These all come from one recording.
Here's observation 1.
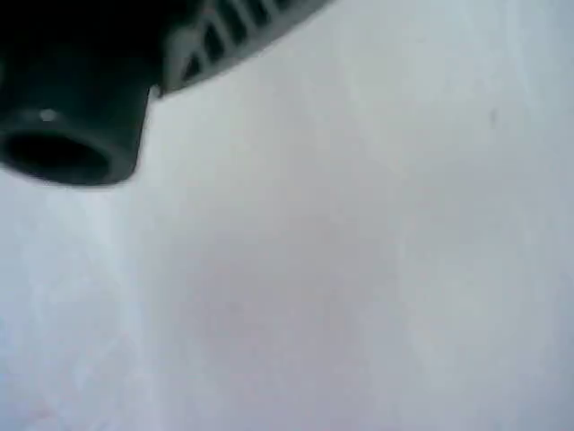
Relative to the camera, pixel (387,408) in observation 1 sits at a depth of 9.7 inches.
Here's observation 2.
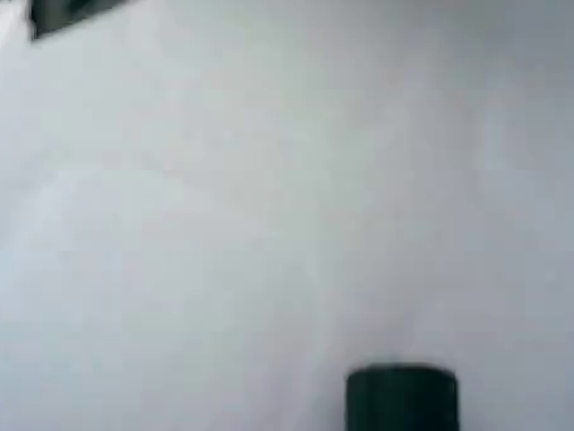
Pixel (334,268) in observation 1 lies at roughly 9.7 inches from the camera.
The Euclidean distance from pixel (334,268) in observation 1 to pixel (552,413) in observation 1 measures 5.6 inches.
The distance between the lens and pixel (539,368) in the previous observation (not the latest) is 8.8 inches.
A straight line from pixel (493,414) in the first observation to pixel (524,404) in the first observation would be 0.7 inches long.
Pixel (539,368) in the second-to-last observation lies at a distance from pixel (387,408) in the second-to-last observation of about 3.5 inches.
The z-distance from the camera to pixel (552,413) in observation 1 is 8.9 inches.
